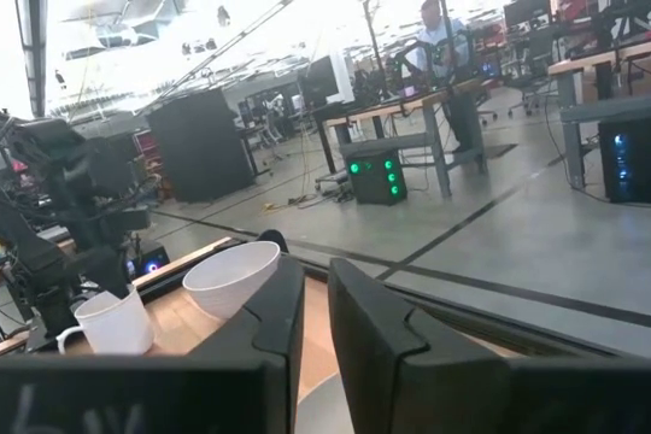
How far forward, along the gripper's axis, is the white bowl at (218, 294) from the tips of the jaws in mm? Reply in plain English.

In the pointing direction, the distance still to close between the jaws and the white bowl at (218, 294) is 349 mm.

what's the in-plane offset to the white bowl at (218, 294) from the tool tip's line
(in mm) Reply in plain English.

The in-plane displacement between the gripper axis and the white bowl at (218, 294) amounts to 90 mm left and 220 mm down.

